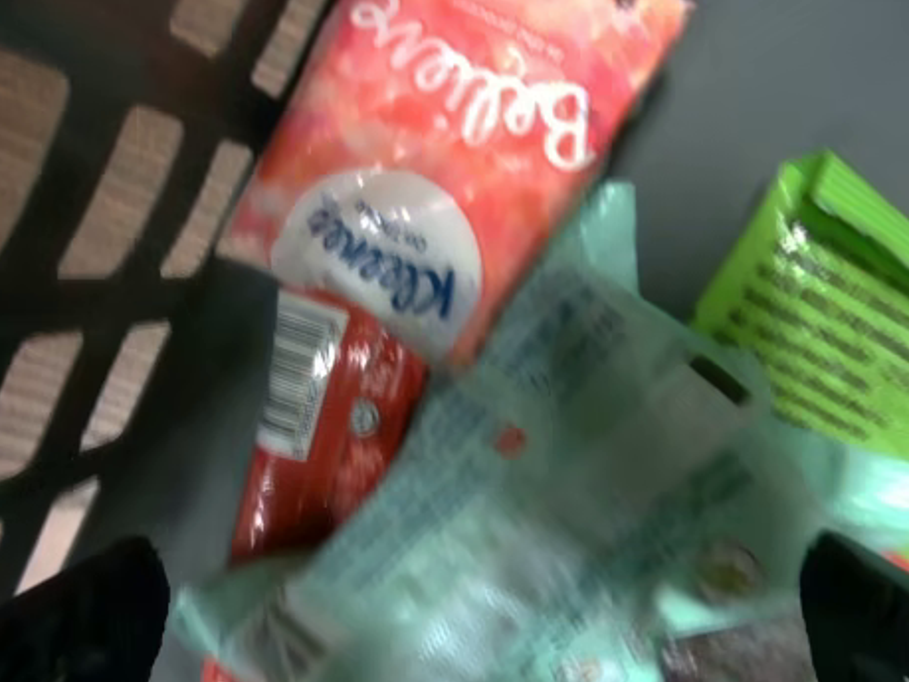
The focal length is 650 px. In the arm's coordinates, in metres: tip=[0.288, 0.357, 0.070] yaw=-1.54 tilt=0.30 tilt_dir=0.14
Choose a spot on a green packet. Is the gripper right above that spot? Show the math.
Green packet: at (906, 369)
Where the gripper would land: (482, 546)
Gap right in the picture ≈ 0.078 m
Gap up in the picture ≈ 0.026 m
Picture right, in the arm's axes = (cos(yaw), sin(yaw)) = (cos(-1.54), sin(-1.54)) = (0.031, -1.000)
Picture up, in the arm's axes = (-sin(yaw), cos(yaw)) = (1.000, 0.031)
Move = gap right × picture right + gap up × picture up = 0.078 × (0.031, -1.000) + 0.026 × (1.000, 0.031) = (0.028, -0.077) m
Goal = tip + move = (0.288, 0.357) + (0.028, -0.077) = (0.316, 0.280) m
Distance to move = √(0.028² + (-0.077)²) = 0.082 m
Lined up (within 0.02 m)? 0.082 ≥ 0.02, so no
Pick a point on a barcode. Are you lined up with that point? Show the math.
Barcode: at (311, 322)
Where the gripper would land: (482, 546)
Gap right in the picture ≈ -0.037 m
Gap up in the picture ≈ 0.031 m
Picture right, in the arm's axes = (cos(yaw), sin(yaw)) = (cos(-1.54), sin(-1.54)) = (0.031, -1.000)
Picture up, in the arm's axes = (-sin(yaw), cos(yaw)) = (1.000, 0.031)
Move = gap right × picture right + gap up × picture up = -0.037 × (0.031, -1.000) + 0.031 × (1.000, 0.031) = (0.030, 0.038) m
Goal = tip + move = (0.288, 0.357) + (0.030, 0.038) = (0.318, 0.395) m
Distance to move = √(0.030² + 0.038²) = 0.048 m
Lined up (within 0.02 m)? 0.048 ≥ 0.02, so no
